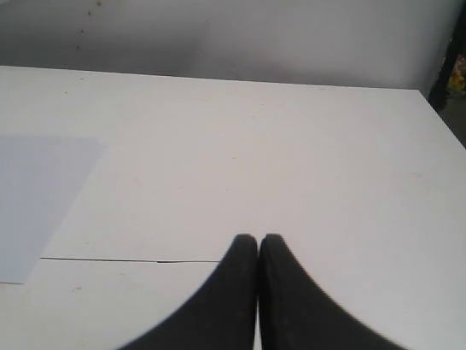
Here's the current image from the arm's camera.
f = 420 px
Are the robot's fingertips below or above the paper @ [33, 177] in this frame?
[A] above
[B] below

B

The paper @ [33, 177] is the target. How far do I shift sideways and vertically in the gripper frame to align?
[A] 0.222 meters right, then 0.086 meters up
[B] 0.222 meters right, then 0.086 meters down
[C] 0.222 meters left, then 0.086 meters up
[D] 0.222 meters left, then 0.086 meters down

D

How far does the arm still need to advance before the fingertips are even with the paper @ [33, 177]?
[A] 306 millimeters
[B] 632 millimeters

A

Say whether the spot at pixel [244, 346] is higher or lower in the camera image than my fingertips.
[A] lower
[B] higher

A

